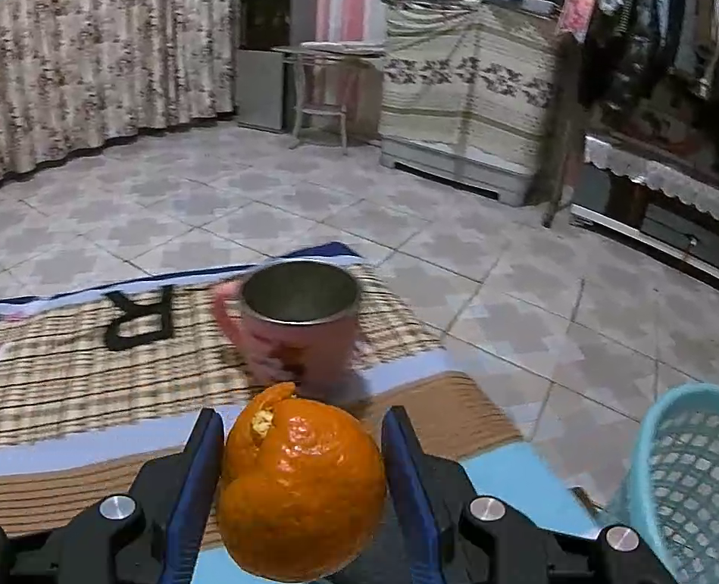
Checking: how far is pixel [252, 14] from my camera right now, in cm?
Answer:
241.6 centimetres
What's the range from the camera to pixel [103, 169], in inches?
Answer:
79.6 inches
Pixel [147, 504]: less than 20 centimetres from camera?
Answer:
yes
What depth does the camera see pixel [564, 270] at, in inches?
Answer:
62.1 inches
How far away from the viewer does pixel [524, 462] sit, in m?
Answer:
0.273 metres
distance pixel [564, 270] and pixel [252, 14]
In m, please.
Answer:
2.242 metres
